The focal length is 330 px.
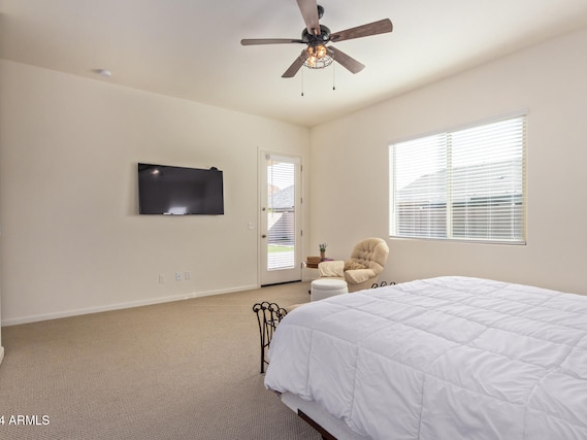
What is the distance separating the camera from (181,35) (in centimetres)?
327

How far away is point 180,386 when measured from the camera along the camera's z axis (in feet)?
8.03

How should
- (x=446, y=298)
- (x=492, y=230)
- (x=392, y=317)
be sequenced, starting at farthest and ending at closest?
(x=492, y=230), (x=446, y=298), (x=392, y=317)

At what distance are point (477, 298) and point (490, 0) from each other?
7.90ft

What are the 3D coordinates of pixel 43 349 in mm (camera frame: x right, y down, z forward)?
(-2271, 1186, 3147)

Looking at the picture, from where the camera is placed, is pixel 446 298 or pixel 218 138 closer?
pixel 446 298

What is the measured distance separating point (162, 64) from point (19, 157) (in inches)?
76.6

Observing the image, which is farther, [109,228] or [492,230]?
[109,228]

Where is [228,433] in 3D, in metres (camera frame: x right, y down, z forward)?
(-0.36, 1.21, 1.91)

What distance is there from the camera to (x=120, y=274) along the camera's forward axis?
4.53 m

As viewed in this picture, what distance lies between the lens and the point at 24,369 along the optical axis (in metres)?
2.75

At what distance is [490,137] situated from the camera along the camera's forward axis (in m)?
3.79

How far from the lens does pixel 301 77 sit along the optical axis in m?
4.17

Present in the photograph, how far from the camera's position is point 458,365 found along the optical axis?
117 centimetres

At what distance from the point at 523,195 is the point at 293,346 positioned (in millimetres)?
3148

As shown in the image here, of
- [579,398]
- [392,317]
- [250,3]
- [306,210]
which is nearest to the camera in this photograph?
[579,398]

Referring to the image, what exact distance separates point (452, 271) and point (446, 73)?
8.01 feet

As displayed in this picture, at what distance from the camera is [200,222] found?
5202 mm

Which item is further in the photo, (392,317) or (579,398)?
(392,317)

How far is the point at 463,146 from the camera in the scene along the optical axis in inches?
160

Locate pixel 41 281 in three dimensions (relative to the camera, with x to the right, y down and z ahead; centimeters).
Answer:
(-294, 72, 404)

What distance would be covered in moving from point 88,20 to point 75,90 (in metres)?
1.48

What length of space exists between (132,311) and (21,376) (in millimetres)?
1739
